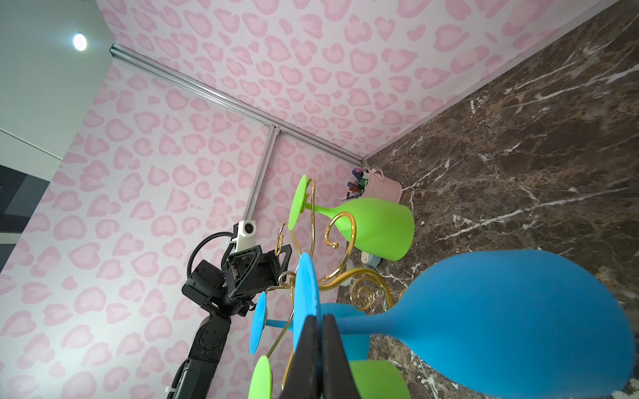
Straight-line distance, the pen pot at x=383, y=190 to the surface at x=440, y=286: five hundred nineteen millimetres.
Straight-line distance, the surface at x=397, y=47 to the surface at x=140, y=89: eight hundred eighteen millimetres.
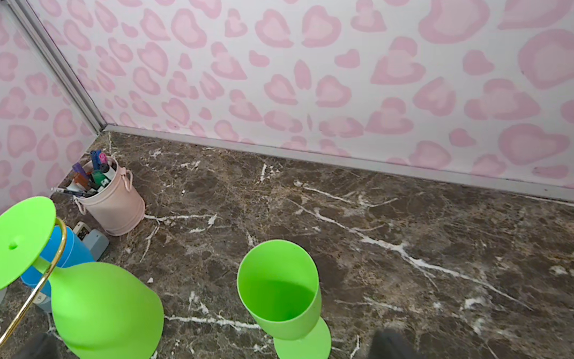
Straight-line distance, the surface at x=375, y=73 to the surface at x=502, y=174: two hundred forty-five millimetres.
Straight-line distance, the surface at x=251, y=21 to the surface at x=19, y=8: five hundred twenty-three millimetres.
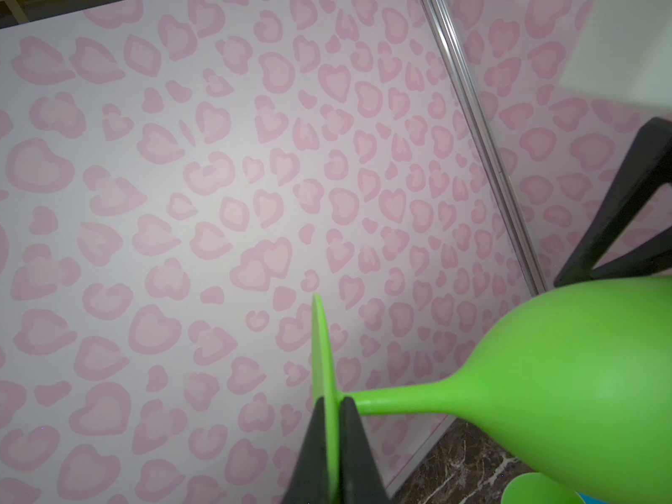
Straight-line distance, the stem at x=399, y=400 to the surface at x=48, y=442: five hundred thirty-nine millimetres.
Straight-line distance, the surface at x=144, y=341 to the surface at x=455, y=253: six hundred fifty-two millimetres.
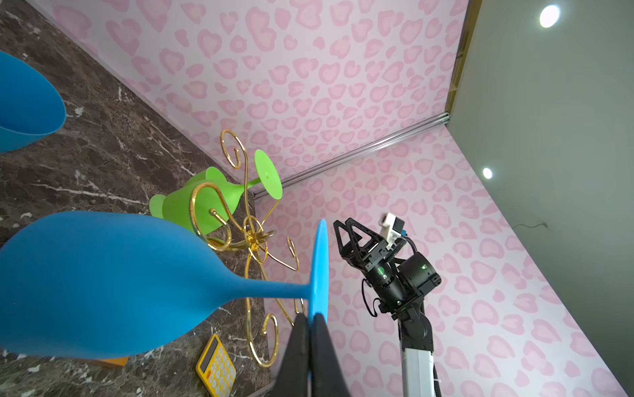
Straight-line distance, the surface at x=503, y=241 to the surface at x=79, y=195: one thousand one hundred forty-three millimetres.
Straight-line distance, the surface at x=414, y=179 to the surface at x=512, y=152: one thousand seven hundred seventy-six millimetres.
